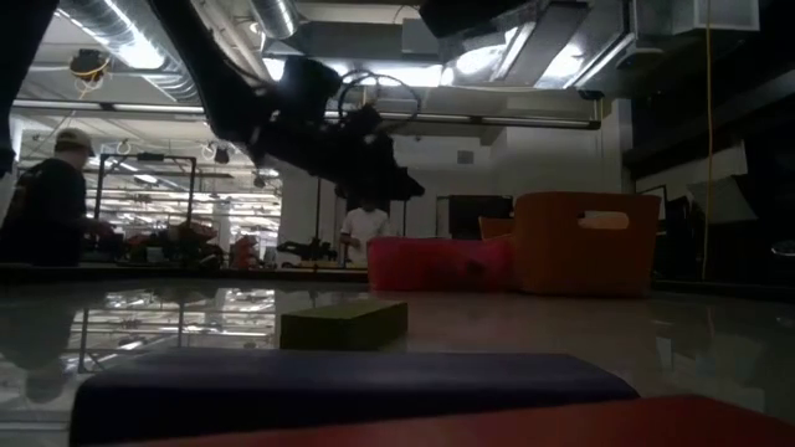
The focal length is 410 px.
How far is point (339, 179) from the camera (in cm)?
51.8
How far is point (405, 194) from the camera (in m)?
0.528
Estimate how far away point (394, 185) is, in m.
0.519
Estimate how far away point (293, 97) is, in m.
0.494
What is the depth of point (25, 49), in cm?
41.1
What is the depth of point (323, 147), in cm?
49.8
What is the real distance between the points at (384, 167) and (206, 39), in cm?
25.2
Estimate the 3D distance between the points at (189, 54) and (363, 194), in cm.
26.5
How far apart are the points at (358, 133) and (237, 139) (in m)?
0.145
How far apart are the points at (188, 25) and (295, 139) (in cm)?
17.0
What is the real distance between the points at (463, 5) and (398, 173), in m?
0.390
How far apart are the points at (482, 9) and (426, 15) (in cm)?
2.1
